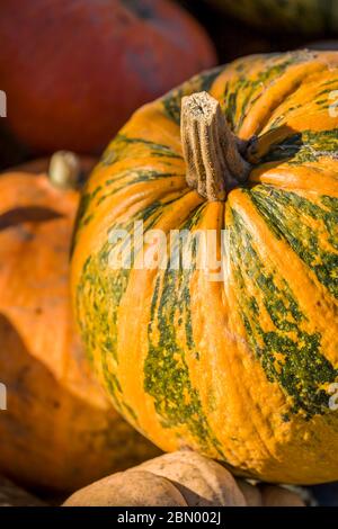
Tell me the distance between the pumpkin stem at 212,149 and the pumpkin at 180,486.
9.4 inches
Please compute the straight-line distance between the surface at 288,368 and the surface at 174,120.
9.2 inches
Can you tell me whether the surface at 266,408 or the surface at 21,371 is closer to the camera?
the surface at 266,408
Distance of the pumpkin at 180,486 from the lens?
35.2 inches
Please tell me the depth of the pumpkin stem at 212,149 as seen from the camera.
34.0 inches
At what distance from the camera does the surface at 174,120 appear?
38.2 inches
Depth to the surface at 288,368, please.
33.3 inches
